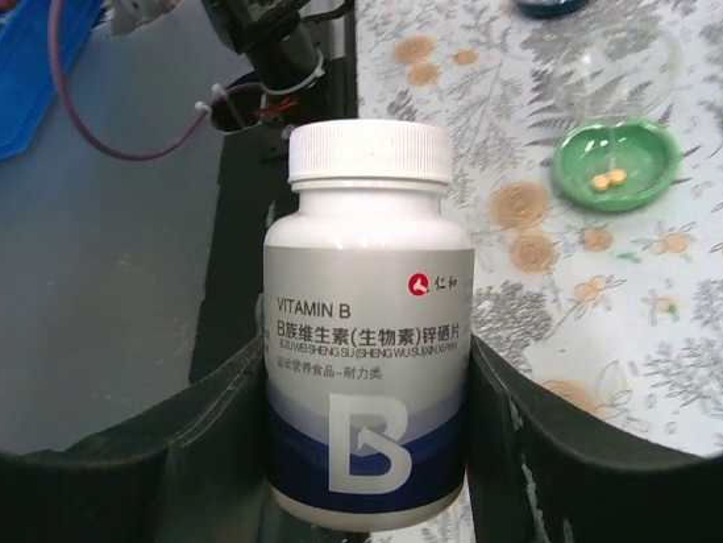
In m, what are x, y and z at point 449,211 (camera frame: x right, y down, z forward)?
(0.063, -0.043, 0.369)

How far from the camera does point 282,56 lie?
18.06 inches

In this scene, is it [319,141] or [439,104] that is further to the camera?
[439,104]

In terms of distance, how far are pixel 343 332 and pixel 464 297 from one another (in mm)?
30

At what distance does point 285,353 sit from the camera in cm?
11.1

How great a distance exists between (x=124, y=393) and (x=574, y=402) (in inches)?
12.23

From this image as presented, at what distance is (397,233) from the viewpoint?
10.5 centimetres

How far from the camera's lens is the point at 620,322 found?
28.7 cm

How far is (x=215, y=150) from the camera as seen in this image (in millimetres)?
503

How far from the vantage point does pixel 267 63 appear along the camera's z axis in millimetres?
463

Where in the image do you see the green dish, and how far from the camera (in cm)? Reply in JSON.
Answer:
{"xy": [615, 165], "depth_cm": 33.8}

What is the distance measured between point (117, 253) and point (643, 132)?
43.5 cm

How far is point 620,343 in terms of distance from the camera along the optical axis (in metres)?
0.281

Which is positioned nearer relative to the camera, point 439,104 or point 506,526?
point 506,526

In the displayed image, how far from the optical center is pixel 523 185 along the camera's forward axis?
360 millimetres

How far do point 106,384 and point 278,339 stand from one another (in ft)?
1.113

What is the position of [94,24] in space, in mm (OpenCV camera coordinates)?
(-395, -365, 773)

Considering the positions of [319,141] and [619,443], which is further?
[319,141]
